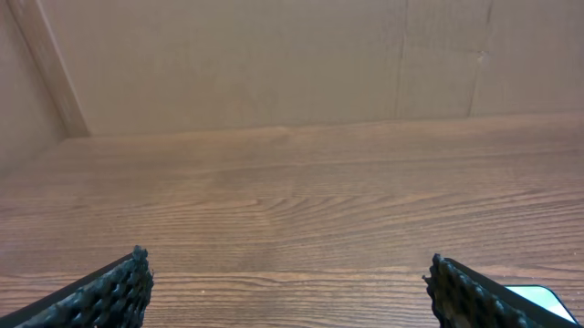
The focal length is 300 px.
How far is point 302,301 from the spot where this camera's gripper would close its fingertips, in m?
0.195

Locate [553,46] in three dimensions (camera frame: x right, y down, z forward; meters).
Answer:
(0.469, -0.214, 0.528)

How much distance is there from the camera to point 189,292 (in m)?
0.285

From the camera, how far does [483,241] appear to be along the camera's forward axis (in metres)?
0.311

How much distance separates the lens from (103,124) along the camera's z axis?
2.098 feet

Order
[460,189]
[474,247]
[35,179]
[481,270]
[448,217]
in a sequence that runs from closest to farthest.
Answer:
[481,270], [474,247], [448,217], [460,189], [35,179]

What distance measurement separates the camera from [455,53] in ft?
1.775

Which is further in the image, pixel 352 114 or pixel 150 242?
pixel 352 114

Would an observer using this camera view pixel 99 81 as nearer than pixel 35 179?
No

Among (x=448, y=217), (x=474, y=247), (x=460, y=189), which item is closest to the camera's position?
(x=474, y=247)

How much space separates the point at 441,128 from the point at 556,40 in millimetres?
247

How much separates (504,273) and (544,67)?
47.6 centimetres

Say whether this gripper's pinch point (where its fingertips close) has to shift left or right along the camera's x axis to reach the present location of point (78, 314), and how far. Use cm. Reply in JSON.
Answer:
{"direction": "left", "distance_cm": 4.7}

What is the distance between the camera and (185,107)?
61.2cm

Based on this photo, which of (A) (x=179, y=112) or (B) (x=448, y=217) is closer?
(B) (x=448, y=217)

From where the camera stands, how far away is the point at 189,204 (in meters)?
0.409

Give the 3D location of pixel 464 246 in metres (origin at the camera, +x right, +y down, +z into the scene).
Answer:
(0.179, 0.086, 0.308)

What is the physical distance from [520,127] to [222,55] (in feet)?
1.860

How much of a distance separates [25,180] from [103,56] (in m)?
0.263

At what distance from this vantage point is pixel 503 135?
51.3 centimetres

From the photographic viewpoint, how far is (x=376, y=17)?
51.9 cm

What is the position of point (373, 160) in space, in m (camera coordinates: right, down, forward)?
(0.128, -0.006, 0.472)

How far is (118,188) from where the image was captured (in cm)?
46.0

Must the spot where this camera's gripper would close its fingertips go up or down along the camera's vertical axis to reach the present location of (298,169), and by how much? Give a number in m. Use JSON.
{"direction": "up", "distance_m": 0.027}

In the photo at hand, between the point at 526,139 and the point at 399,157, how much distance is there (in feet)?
0.726

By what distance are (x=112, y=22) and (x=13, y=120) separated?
0.882 feet

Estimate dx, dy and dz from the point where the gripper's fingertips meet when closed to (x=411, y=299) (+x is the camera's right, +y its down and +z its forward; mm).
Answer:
(106, 86, 166)
